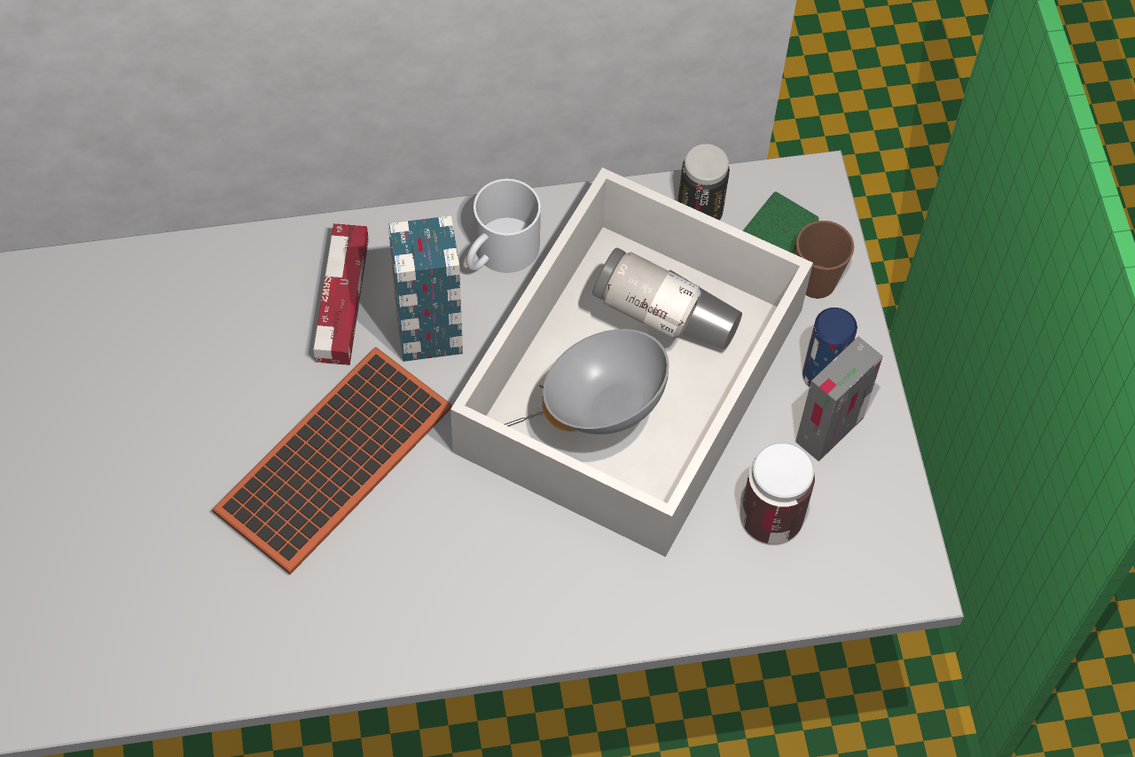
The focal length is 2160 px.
Looking at this photo, what's the depth of the can located at column 828, row 339?
[A] 1.2 m [B] 0.8 m [C] 1.8 m [D] 2.7 m
-> [D] 2.7 m
Looking at this photo, what's the depth of pixel column 718, row 197?
[A] 2.8 m [B] 1.7 m
-> [A] 2.8 m
Looking at this photo, what's the depth of the jar located at column 646, row 292?
[A] 2.7 m [B] 5.7 m
-> [A] 2.7 m
Looking at this photo, what's the depth of the bowl located at column 606, row 381?
[A] 2.7 m [B] 5.4 m
-> [A] 2.7 m
Looking at this photo, what's the depth of pixel column 826, row 503?
[A] 7.9 m [B] 4.6 m [C] 13.5 m [D] 2.7 m
-> [D] 2.7 m
